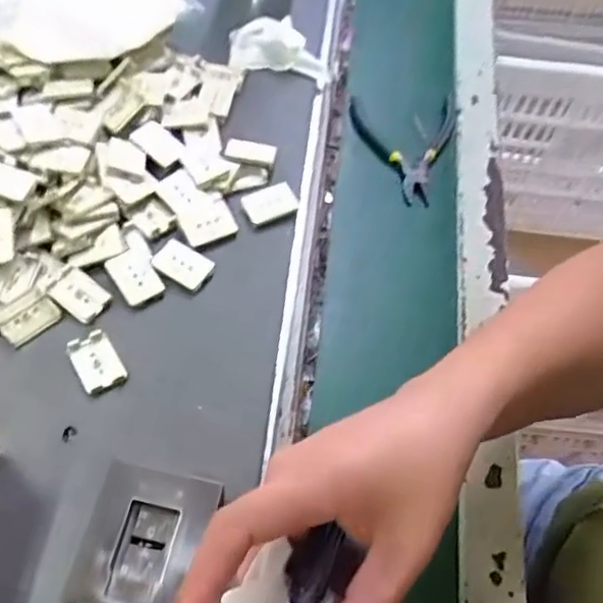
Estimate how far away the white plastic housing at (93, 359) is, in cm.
41.0
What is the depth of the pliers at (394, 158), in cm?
55.3
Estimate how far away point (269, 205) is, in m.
0.471
